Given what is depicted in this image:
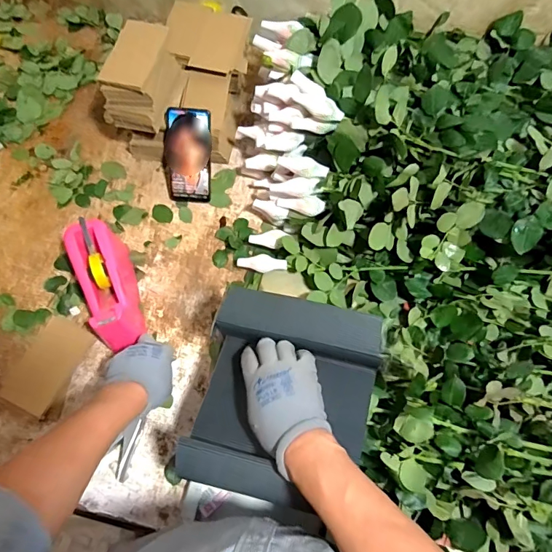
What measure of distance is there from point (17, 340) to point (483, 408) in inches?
28.08

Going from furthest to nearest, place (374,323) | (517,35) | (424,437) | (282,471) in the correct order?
1. (517,35)
2. (374,323)
3. (424,437)
4. (282,471)

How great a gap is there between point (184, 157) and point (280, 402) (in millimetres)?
497

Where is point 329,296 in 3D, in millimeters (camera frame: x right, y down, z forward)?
(86, 33, 684)

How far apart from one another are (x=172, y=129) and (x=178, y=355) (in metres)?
0.396

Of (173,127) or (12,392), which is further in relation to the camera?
(173,127)

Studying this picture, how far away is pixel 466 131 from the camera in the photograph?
0.656 metres

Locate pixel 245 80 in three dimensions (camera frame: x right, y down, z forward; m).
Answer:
(-0.064, -0.414, 0.900)

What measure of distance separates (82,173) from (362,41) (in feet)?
1.878

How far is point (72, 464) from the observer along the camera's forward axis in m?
0.426

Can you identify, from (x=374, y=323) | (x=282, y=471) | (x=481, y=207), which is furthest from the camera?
(x=481, y=207)

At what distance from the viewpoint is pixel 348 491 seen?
40.7 cm

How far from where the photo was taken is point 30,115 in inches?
34.60

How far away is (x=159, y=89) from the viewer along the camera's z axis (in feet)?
2.402

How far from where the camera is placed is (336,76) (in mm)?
705

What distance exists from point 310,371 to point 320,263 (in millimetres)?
241

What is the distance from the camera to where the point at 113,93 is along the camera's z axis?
698 millimetres

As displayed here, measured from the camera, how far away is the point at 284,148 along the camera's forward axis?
28.98 inches

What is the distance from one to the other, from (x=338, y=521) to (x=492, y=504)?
0.707 feet

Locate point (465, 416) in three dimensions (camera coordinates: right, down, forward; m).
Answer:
(0.248, 0.184, 0.554)

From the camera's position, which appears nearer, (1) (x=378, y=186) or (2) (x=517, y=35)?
(1) (x=378, y=186)

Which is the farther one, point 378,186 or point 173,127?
point 173,127

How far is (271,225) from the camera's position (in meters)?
0.806
